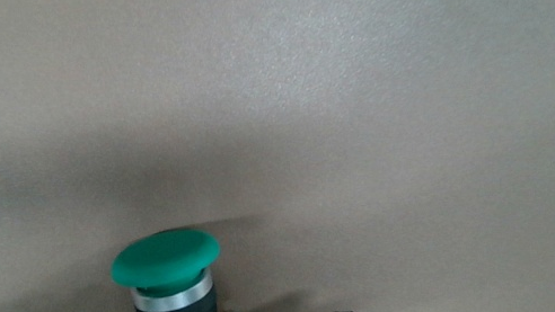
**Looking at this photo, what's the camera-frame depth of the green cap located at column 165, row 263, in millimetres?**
approx. 157 mm

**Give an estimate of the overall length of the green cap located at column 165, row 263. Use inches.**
approx. 1.5 in

